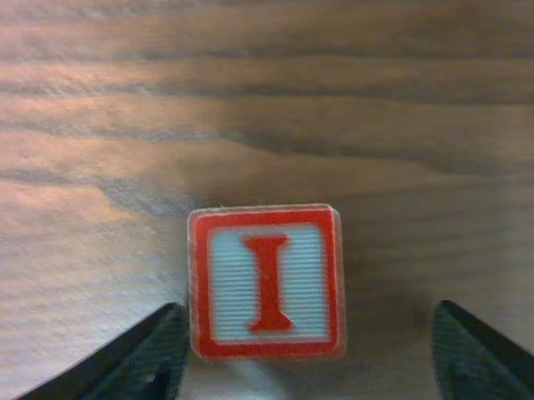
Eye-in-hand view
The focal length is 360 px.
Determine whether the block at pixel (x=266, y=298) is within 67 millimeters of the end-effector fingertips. yes
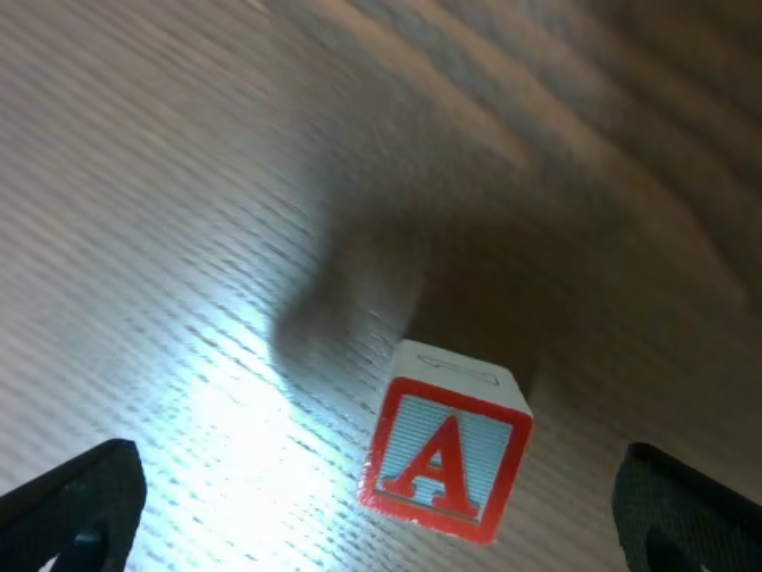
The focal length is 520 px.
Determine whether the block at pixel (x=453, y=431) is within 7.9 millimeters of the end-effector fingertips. no
